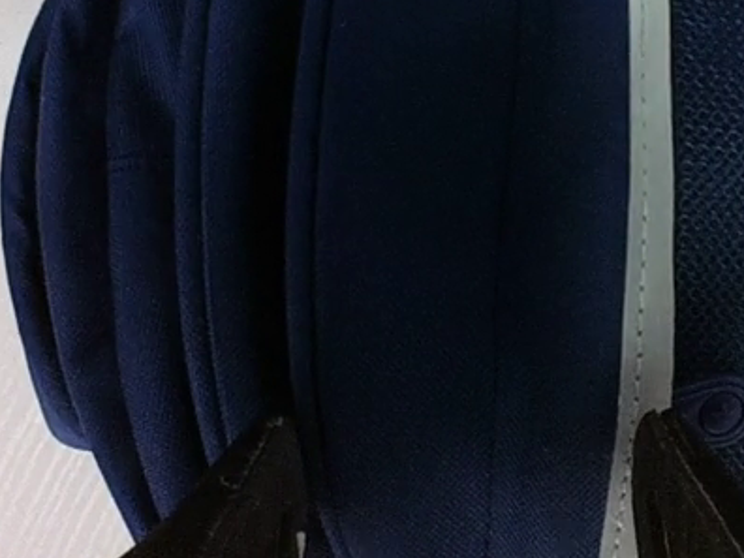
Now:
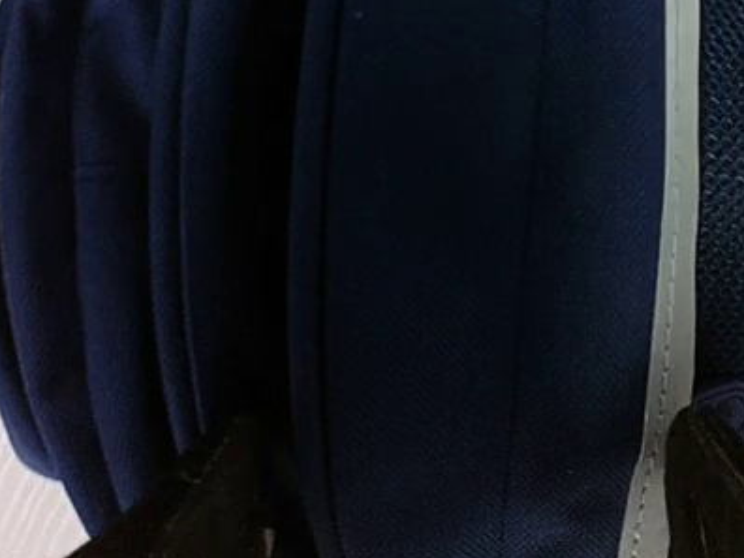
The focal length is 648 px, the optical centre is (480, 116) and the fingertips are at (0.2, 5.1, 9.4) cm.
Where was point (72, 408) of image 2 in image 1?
[102, 374]
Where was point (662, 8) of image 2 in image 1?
[627, 6]
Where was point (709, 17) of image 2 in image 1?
[681, 13]
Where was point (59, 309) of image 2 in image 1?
[94, 289]
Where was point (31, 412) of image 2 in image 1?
[64, 384]
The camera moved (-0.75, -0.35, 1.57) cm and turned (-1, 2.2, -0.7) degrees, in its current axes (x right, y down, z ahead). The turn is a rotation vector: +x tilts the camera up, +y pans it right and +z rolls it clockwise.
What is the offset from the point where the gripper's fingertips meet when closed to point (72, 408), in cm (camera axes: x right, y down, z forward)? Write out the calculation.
In image 1: (102, 374)
Lens distortion: too large to triangulate
Depth ≈ 10.8 cm
Right of the camera ≈ -8.6 cm
Down from the camera ≈ 6.1 cm
Offset = (right, down, depth) - fingertips = (-8.6, 6.1, 10.8) - (0.2, 5.1, 9.4) = (-8.8, 1.0, 1.4) cm
Between the fingers? no
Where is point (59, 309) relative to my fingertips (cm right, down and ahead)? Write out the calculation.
In image 1: (94, 289)
Lens distortion: too large to triangulate
Depth ≈ 11.1 cm
Right of the camera ≈ -8.7 cm
Down from the camera ≈ 4.0 cm
Offset = (right, down, depth) - fingertips = (-8.7, 4.0, 11.1) - (0.2, 5.1, 9.4) = (-8.9, -1.1, 1.7) cm
Between the fingers? no
